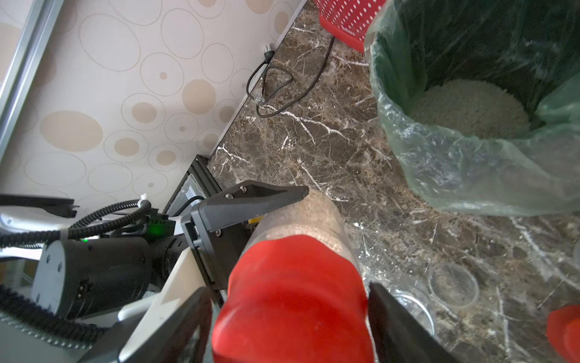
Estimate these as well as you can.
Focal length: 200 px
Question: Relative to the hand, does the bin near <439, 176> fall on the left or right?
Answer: Right.

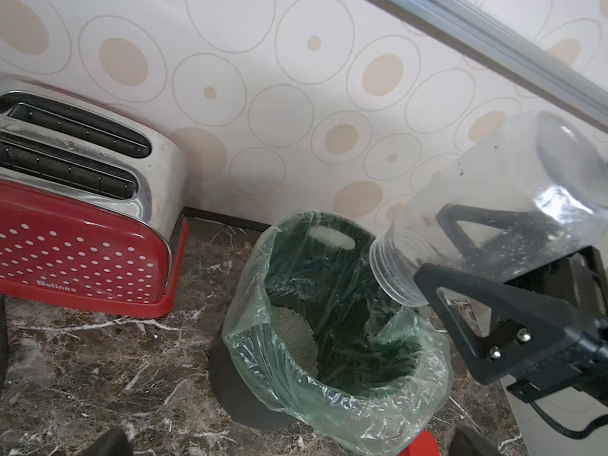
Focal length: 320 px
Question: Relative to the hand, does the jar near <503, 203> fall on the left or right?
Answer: Right.

